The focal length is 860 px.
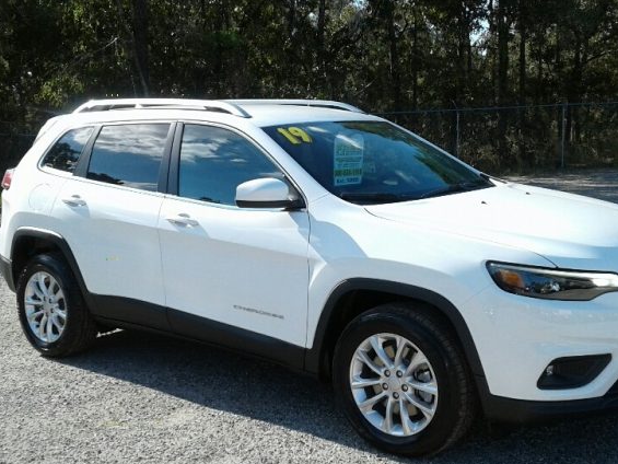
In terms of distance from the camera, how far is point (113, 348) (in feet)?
21.1

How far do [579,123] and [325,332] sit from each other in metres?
19.4

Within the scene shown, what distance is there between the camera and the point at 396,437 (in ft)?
14.0

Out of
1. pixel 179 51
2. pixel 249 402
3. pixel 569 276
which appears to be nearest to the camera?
pixel 569 276

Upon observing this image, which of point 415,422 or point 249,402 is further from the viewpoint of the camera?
point 249,402

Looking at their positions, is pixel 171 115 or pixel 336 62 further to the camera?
pixel 336 62

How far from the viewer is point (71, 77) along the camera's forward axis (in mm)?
23700

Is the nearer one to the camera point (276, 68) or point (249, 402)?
point (249, 402)

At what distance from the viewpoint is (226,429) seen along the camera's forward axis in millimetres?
4751

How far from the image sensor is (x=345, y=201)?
462cm

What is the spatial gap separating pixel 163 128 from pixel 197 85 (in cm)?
1958

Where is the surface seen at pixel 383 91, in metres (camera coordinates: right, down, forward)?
(2.44, -4.61, 27.98)

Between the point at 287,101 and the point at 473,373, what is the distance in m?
2.83

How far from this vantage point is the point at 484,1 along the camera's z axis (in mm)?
26090

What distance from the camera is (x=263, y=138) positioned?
503 cm

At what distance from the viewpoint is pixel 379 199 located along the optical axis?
4764 millimetres

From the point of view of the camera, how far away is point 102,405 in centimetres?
516

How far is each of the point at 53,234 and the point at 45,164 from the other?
64 cm

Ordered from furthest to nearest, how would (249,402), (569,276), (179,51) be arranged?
1. (179,51)
2. (249,402)
3. (569,276)

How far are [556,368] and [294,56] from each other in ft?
76.5

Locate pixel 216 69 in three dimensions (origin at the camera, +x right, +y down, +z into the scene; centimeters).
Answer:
(-267, -466, 2454)

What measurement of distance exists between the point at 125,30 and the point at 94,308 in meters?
19.3

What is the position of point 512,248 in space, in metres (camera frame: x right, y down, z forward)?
(0.95, 0.08, 3.99)
